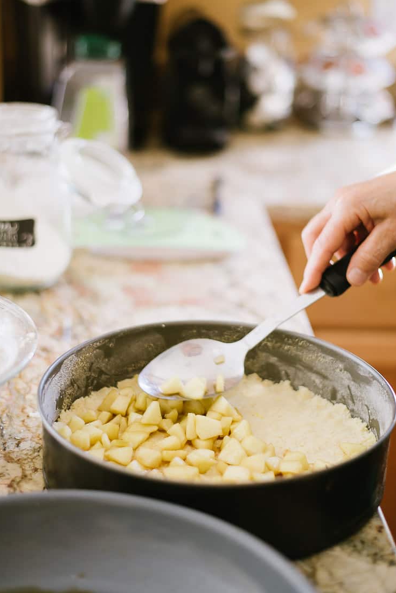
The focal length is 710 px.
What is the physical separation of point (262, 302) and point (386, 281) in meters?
0.58

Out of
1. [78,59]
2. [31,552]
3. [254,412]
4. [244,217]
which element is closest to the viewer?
[31,552]

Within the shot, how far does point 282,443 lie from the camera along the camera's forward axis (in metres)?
0.78

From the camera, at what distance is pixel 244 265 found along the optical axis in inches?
55.4

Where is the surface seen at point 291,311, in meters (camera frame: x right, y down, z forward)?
(0.12, 0.02, 0.88)

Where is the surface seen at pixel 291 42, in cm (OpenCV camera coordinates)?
(33, -90, 249)

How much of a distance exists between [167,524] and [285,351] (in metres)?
0.38

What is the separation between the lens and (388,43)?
234 centimetres

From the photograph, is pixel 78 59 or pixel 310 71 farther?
pixel 310 71

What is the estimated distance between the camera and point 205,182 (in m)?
1.89

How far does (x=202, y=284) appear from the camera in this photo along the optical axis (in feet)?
4.32

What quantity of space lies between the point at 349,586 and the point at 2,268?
779mm

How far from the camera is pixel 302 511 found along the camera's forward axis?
61 cm

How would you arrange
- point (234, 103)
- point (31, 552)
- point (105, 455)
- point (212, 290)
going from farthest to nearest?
point (234, 103) > point (212, 290) > point (105, 455) > point (31, 552)

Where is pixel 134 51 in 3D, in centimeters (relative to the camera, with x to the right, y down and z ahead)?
(-19, -73, 210)

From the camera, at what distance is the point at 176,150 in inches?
85.7

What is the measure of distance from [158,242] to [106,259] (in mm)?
113

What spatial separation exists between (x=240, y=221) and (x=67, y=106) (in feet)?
2.08

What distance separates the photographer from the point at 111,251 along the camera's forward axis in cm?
143

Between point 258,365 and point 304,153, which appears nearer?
point 258,365

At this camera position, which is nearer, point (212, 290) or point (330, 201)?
point (330, 201)

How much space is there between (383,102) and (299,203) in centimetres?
90

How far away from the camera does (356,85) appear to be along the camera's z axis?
2359mm
